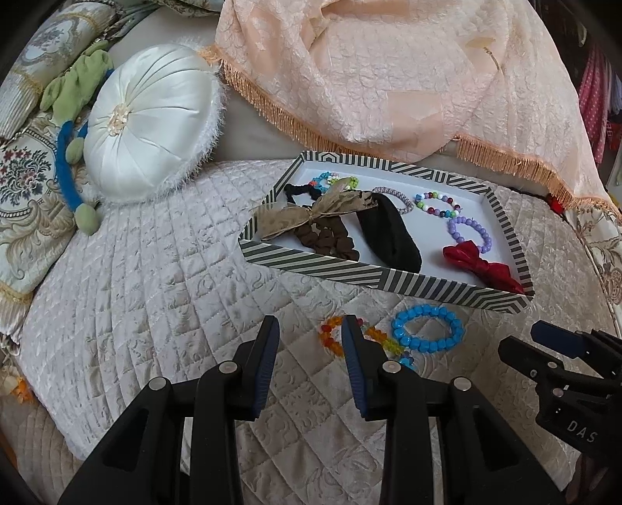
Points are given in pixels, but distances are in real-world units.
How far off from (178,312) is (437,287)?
0.259 metres

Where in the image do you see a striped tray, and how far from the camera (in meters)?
[373,275], 0.214 meters

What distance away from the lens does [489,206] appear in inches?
11.84

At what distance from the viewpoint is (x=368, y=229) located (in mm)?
261

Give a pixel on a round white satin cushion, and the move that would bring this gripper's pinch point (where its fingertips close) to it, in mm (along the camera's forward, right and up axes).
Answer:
(152, 121), offset (169, -282, 282)

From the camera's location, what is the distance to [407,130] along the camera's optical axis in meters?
0.342

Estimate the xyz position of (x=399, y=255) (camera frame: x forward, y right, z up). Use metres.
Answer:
(0.214, 0.083, 0.005)

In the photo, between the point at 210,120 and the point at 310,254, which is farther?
the point at 210,120

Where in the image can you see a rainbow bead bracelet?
(331, 338)

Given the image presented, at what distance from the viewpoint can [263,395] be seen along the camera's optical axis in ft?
0.246

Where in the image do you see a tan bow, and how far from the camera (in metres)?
(311, 214), 0.241 metres

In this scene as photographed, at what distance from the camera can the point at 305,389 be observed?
169 mm

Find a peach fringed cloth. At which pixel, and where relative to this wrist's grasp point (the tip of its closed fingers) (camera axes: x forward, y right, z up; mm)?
[369, 70], offset (195, 107, 383)

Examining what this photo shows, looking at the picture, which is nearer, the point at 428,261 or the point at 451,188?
the point at 428,261

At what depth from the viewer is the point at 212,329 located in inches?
8.13

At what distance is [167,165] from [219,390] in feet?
1.365

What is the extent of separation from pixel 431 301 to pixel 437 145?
306 millimetres

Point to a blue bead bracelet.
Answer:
[428,328]

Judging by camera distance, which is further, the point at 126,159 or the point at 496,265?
the point at 126,159

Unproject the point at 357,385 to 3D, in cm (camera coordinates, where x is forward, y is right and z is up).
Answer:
(7.8, 1.7, -4.6)

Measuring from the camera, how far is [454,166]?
1.298ft

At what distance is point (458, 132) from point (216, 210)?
1.477 feet

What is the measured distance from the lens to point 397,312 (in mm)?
215
